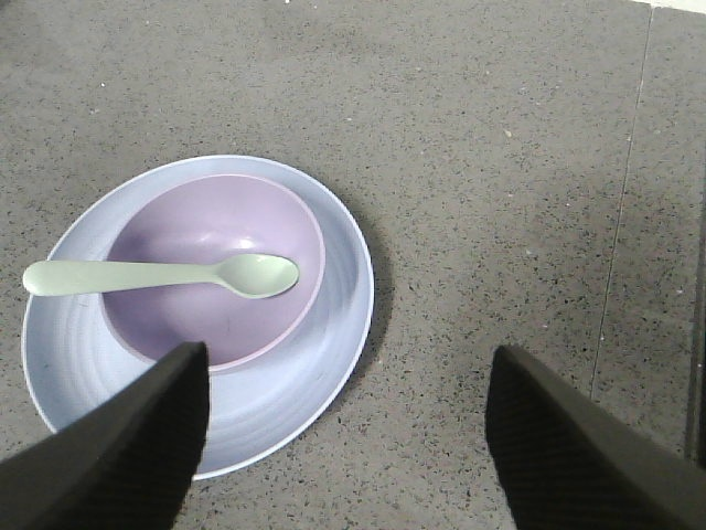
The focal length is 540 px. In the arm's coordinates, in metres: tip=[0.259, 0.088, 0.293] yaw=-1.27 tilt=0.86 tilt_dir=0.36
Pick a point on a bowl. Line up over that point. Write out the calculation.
Bowl: pixel (214, 218)
Where the gripper would land: (368, 481)
Error right in the picture ≈ -0.108 m
Error up in the picture ≈ 0.169 m
Picture right, in the arm's axes = (cos(yaw), sin(yaw)) = (cos(-1.27), sin(-1.27)) = (0.296, -0.955)
Picture up, in the arm's axes = (-sin(yaw), cos(yaw)) = (0.955, 0.296)
Move = error right * picture right + error up * picture up = -0.108 * (0.296, -0.955) + 0.169 * (0.955, 0.296) = (0.129, 0.153) m
Target = tip + move = (0.259, 0.088) + (0.129, 0.153) = (0.388, 0.241) m
Length of the move = sqrt(0.129^2 + 0.153^2) = 0.200 m
Lined up to begin with (within 0.02 m)? 0.200 >= 0.02, so no
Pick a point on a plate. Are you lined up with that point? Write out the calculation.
Plate: pixel (270, 398)
Where the gripper would land: (368, 481)
Error right in the picture ≈ -0.060 m
Error up in the picture ≈ 0.047 m
Picture right, in the arm's axes = (cos(yaw), sin(yaw)) = (cos(-1.27), sin(-1.27)) = (0.296, -0.955)
Picture up, in the arm's axes = (-sin(yaw), cos(yaw)) = (0.955, 0.296)
Move = error right * picture right + error up * picture up = -0.060 * (0.296, -0.955) + 0.047 * (0.955, 0.296) = (0.027, 0.071) m
Target = tip + move = (0.259, 0.088) + (0.027, 0.071) = (0.286, 0.159) m
Length of the move = sqrt(0.027^2 + 0.071^2) = 0.076 m
Lined up (within 0.02 m)? 0.076 >= 0.02, so no
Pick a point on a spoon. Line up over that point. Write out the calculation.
Spoon: pixel (250, 275)
Where the gripper would land: (368, 481)
Error right in the picture ≈ -0.078 m
Error up in the picture ≈ 0.124 m
Picture right, in the arm's axes = (cos(yaw), sin(yaw)) = (cos(-1.27), sin(-1.27)) = (0.296, -0.955)
Picture up, in the arm's axes = (-sin(yaw), cos(yaw)) = (0.955, 0.296)
Move = error right * picture right + error up * picture up = -0.078 * (0.296, -0.955) + 0.124 * (0.955, 0.296) = (0.095, 0.111) m
Target = tip + move = (0.259, 0.088) + (0.095, 0.111) = (0.354, 0.199) m
Length of the move = sqrt(0.095^2 + 0.111^2) = 0.146 m
Lined up to begin with (within 0.02 m)? 0.146 >= 0.02, so no
